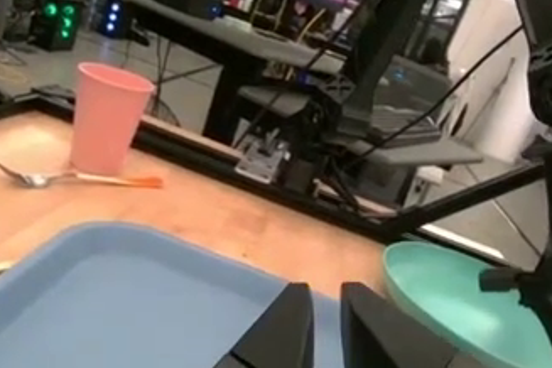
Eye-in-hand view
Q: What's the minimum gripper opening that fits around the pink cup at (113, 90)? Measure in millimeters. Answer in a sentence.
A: The pink cup at (113, 90) has a width of 67mm.
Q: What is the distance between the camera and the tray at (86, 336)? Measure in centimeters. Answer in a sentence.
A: In this image, the depth of the tray at (86, 336) is roughly 35.7cm.
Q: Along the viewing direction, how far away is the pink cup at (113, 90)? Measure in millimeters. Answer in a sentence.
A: Seen from the camera, the pink cup at (113, 90) lies at a depth of 565mm.
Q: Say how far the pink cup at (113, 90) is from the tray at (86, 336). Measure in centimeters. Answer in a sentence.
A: From the pink cup at (113, 90) to the tray at (86, 336) it is 29.4cm.
